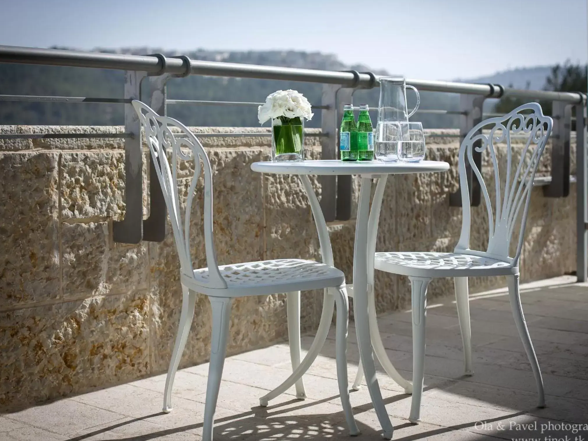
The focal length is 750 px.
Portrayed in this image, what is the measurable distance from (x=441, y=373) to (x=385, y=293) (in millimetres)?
1057

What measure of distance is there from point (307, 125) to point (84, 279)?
14392 millimetres

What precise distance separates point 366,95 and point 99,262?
20.6m

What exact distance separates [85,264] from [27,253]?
210 mm

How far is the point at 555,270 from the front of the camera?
15.9 feet

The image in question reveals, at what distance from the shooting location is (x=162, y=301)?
2770mm

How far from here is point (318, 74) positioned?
2962 mm

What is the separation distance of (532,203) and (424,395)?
2487mm

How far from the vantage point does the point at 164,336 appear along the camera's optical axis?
278 cm

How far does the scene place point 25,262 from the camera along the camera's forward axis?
92.7 inches

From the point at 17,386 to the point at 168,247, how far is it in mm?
721

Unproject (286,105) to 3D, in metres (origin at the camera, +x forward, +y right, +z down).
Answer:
(2.26, -0.02, -0.34)

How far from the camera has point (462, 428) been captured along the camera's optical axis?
2153 mm

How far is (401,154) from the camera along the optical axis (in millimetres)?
2310

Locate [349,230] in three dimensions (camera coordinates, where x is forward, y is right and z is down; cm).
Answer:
(352, 26, 5)

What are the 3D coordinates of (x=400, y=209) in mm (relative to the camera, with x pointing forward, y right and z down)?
(3787, 536, -57)

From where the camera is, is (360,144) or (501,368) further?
(501,368)

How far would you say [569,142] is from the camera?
465cm

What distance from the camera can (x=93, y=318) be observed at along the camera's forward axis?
2.55 m

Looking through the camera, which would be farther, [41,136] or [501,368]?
[501,368]

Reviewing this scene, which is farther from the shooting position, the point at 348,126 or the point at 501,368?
the point at 501,368
